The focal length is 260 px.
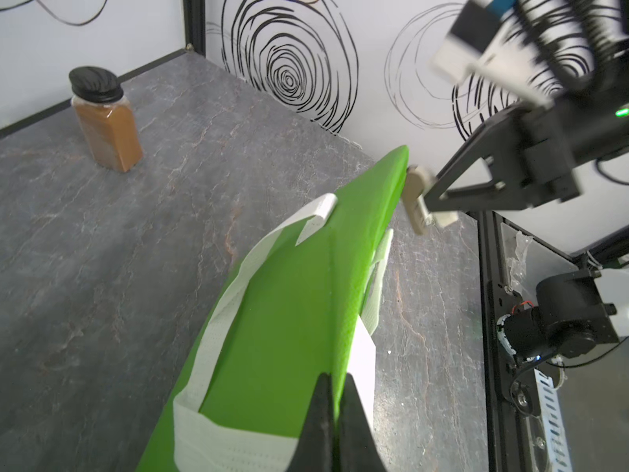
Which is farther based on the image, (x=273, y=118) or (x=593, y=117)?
(x=273, y=118)

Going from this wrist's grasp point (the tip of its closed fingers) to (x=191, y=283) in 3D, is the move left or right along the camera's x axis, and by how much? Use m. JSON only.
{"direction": "left", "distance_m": 0.151}

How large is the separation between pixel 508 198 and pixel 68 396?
0.409 meters

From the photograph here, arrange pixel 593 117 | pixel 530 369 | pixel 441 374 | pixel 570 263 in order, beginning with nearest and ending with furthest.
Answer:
pixel 593 117 < pixel 441 374 < pixel 530 369 < pixel 570 263

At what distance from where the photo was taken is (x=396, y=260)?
0.439 meters

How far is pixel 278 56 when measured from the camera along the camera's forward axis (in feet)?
1.873

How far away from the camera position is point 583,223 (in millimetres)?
552

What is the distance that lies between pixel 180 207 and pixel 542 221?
0.751 m

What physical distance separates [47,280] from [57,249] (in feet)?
0.110

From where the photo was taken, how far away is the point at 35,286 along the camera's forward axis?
279mm

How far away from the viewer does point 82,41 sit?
1.363 feet

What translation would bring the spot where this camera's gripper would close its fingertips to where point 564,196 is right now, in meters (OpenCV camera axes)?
(0.169, -0.077, 0.079)

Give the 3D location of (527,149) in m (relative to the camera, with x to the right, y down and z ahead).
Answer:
(0.149, -0.057, 0.174)

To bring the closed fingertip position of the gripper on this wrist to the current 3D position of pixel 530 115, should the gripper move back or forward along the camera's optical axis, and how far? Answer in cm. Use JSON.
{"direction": "forward", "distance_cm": 8.1}

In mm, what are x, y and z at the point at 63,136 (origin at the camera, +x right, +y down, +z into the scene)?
(-329, -123, 375)

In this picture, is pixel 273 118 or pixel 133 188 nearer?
pixel 133 188

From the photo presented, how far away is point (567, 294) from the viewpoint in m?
0.321

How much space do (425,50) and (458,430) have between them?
0.561 meters

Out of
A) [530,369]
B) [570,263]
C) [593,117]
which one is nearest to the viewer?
[593,117]

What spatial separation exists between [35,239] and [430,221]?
416mm

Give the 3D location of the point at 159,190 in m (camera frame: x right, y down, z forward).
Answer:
(-0.209, -0.058, 0.376)

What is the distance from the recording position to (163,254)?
0.332 meters

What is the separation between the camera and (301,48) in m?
0.542

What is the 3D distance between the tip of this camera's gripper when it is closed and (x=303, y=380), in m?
0.012

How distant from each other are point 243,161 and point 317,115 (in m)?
0.259

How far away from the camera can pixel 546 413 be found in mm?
365

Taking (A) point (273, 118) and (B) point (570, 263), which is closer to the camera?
(A) point (273, 118)
